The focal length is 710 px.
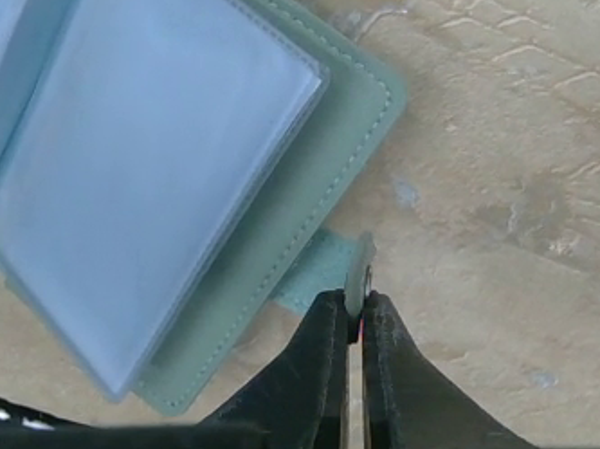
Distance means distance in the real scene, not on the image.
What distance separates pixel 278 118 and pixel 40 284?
79mm

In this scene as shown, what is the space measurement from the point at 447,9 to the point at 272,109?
0.06 m

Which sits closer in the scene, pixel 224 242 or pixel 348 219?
pixel 224 242

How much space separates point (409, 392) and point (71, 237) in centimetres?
10.2

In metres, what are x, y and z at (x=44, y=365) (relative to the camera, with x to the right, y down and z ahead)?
(-0.075, 0.041, 0.215)

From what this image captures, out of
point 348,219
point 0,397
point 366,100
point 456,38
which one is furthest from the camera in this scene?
point 0,397

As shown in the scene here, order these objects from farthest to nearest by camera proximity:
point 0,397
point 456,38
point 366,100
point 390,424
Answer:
1. point 0,397
2. point 456,38
3. point 366,100
4. point 390,424

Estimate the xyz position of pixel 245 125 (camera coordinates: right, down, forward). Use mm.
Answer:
(-10, -19, 136)

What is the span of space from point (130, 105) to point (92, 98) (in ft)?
0.04

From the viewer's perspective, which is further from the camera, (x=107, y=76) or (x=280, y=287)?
(x=280, y=287)

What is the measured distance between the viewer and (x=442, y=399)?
0.09 metres

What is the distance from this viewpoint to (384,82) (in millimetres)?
141

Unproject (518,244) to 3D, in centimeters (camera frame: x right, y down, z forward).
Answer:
(5.7, 0.5, 18.3)

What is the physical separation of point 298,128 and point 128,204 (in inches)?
1.71

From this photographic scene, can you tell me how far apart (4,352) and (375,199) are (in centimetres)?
11.9

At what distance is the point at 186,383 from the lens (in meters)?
0.18

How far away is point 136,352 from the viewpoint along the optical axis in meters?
0.16

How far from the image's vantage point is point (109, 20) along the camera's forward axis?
14.9 cm

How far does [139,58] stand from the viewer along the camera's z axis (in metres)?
0.15

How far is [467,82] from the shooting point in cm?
16.7

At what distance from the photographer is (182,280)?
0.498 feet

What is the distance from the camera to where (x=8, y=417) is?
0.728ft

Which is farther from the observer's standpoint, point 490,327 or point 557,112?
point 490,327
